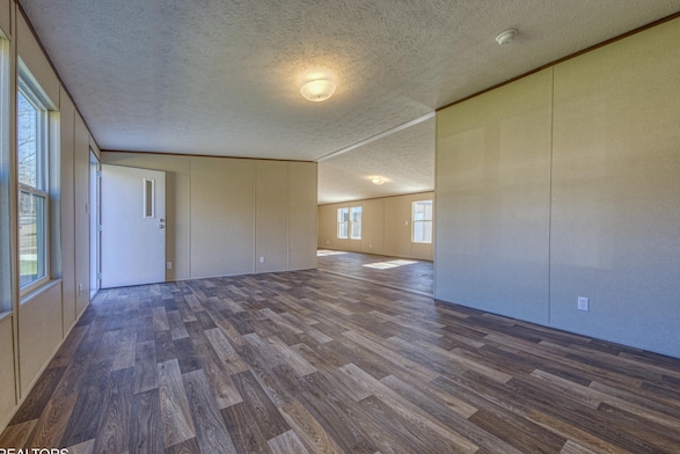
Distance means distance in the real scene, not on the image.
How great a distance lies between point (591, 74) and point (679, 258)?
1.62m

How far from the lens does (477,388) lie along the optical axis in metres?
1.79

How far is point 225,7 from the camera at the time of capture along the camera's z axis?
1.90 meters

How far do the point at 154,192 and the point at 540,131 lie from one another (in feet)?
18.3

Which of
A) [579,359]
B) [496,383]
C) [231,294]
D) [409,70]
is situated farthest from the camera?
[231,294]

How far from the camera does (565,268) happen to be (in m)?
2.70

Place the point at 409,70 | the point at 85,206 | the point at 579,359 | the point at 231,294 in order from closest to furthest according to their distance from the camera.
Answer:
1. the point at 579,359
2. the point at 409,70
3. the point at 85,206
4. the point at 231,294

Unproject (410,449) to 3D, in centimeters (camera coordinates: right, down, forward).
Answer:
(32, 100, 129)

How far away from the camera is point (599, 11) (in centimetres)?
206

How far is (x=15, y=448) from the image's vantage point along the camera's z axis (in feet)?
4.14

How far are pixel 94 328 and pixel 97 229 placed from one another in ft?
7.57

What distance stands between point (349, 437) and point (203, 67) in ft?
9.85

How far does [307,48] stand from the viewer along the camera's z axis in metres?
2.34

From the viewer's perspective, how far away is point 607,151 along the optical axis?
2.47 metres

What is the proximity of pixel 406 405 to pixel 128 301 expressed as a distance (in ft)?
12.7

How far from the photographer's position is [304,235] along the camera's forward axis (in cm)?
656

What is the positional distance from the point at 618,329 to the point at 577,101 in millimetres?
1985

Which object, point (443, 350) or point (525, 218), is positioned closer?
point (443, 350)

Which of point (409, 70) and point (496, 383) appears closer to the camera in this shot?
point (496, 383)

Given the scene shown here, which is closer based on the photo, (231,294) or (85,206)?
(85,206)

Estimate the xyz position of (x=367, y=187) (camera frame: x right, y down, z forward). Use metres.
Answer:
(0.88, -1.28, 9.35)

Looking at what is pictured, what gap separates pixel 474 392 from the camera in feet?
5.77

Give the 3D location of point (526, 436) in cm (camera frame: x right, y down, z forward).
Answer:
(89, 100, 139)
